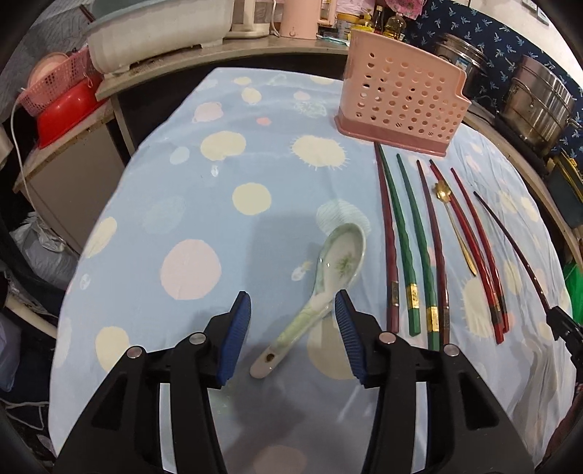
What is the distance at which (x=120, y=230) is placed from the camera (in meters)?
0.16

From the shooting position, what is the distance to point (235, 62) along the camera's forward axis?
40.8 centimetres

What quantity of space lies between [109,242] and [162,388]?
0.13 m

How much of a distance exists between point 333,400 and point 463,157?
0.41 m

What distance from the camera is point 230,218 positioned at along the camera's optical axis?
0.18 metres

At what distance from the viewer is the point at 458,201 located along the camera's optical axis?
0.23 metres

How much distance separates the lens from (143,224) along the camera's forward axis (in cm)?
16.3

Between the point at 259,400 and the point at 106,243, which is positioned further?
the point at 106,243

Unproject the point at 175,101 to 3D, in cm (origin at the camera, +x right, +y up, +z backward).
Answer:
(-29.5, 34.0, -43.5)

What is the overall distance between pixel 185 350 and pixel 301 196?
15.9 cm

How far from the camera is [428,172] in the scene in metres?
0.25

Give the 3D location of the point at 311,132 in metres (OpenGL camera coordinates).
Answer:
(0.025, 0.131, -0.262)

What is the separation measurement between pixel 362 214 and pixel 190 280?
15.2 centimetres

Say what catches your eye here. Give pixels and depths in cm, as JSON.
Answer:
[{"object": "white green-sprigged spoon", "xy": [328, 277], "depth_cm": 15.1}, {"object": "pale blue tablecloth", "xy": [226, 174], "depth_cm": 20.4}, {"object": "pink perforated basket", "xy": [401, 98], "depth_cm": 21.6}]

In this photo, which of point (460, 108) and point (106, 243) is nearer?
point (106, 243)

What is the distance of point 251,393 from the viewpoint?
10.5cm

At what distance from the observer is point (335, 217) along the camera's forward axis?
0.19 meters

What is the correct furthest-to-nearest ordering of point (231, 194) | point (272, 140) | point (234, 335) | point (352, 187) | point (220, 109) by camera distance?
1. point (220, 109)
2. point (272, 140)
3. point (352, 187)
4. point (231, 194)
5. point (234, 335)
